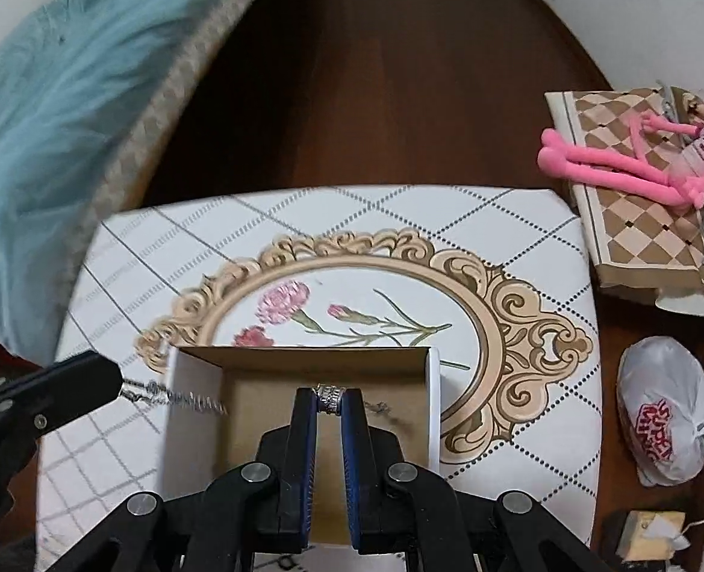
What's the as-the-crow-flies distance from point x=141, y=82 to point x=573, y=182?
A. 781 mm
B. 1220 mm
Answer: A. 781 mm
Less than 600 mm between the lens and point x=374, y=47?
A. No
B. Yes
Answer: A. No
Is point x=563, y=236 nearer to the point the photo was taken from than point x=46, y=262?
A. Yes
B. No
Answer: A. Yes
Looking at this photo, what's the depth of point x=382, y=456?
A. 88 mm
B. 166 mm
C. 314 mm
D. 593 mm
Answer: A. 88 mm
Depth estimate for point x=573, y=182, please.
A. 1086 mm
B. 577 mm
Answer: B. 577 mm
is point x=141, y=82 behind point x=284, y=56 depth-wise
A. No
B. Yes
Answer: A. No
